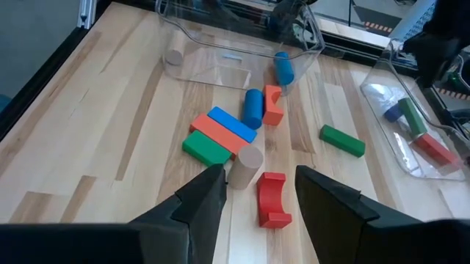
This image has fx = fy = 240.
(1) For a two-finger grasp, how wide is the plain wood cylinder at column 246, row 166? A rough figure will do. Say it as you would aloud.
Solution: three centimetres
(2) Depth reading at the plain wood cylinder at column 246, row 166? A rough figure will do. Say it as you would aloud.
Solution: twenty-six centimetres
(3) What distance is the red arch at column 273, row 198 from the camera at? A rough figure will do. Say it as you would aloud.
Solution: thirty centimetres
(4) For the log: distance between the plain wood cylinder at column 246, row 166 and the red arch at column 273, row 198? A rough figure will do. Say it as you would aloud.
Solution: seven centimetres
